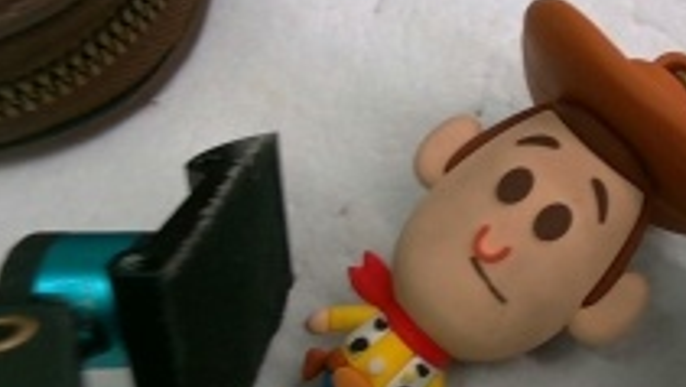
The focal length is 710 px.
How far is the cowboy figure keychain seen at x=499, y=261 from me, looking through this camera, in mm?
approximately 83 mm

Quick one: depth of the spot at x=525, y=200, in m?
approximately 0.084 m

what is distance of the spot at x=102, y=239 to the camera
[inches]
approximately 3.0 in

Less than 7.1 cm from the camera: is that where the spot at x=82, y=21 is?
no

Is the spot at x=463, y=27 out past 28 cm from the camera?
no

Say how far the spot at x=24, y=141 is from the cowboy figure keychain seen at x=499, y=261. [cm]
approximately 7.7 cm

